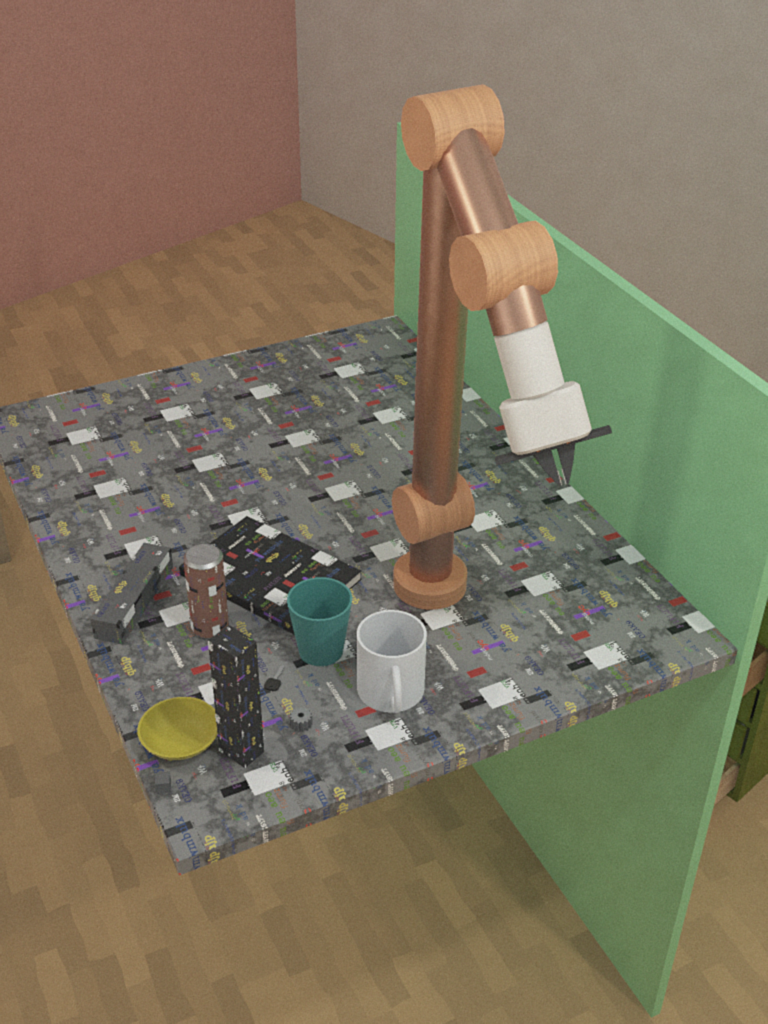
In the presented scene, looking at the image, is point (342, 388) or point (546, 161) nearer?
point (342, 388)

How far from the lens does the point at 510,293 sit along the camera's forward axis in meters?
1.353

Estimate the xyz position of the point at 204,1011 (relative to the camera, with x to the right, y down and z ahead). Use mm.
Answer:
(-329, 916, 2318)

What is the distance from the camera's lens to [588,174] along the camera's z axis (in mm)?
4029

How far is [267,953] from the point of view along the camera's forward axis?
7.920ft

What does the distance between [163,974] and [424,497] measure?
1.198 m

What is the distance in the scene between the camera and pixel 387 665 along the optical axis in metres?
1.610

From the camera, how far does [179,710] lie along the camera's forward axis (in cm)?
164.2

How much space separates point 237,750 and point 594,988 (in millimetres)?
1143

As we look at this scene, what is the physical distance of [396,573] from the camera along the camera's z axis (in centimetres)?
183.3

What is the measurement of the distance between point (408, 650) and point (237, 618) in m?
0.264

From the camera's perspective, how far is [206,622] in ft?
5.729

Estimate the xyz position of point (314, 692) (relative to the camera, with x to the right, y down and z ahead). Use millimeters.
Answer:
(-93, 241, 1689)

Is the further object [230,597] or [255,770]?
[230,597]

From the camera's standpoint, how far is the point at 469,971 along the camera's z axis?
7.833 ft

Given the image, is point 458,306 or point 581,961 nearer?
point 458,306

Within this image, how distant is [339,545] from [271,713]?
0.360 m

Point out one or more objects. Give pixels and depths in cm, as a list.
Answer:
- can (206, 590): 171.1 cm
- book (272, 569): 186.4 cm
